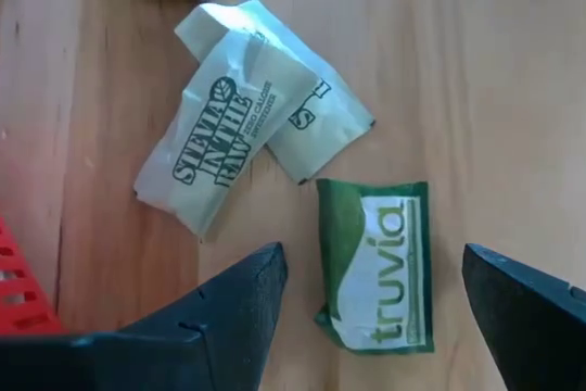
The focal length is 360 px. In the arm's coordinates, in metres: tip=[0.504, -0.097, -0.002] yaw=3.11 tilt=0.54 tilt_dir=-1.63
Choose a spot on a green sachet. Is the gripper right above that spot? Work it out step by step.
Green sachet: at (373, 316)
Spot straight below the gripper: (378, 257)
Offset right in the picture ≈ -0.001 m
Offset up in the picture ≈ -0.017 m
Picture right, in the arm's axes = (cos(yaw), sin(yaw)) = (cos(3.11), sin(3.11)) = (-1.000, 0.032)
Picture up, in the arm's axes = (-sin(yaw), cos(yaw)) = (-0.032, -1.000)
Move = offset right * picture right + offset up * picture up = -0.001 * (-1.000, 0.032) + (-0.017) * (-0.032, -1.000) = (0.002, 0.017) m
Target = tip + move = (0.504, -0.097) + (0.002, 0.017) = (0.506, -0.080) m
Length of the move = sqrt(0.002^2 + 0.017^2) = 0.017 m
Lined up (within 0.02 m)? 0.017 < 0.02, so yes
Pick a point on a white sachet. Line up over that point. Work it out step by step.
White sachet: at (250, 86)
Spot straight below the gripper: (378, 257)
Offset right in the picture ≈ -0.039 m
Offset up in the picture ≈ 0.051 m
Picture right, in the arm's axes = (cos(yaw), sin(yaw)) = (cos(3.11), sin(3.11)) = (-1.000, 0.032)
Picture up, in the arm's axes = (-sin(yaw), cos(yaw)) = (-0.032, -1.000)
Move = offset right * picture right + offset up * picture up = -0.039 * (-1.000, 0.032) + 0.051 * (-0.032, -1.000) = (0.037, -0.052) m
Target = tip + move = (0.504, -0.097) + (0.037, -0.052) = (0.541, -0.149) m
Length of the move = sqrt(0.037^2 + (-0.052)^2) = 0.064 m
Lined up already (within 0.02 m)? 0.064 >= 0.02, so no
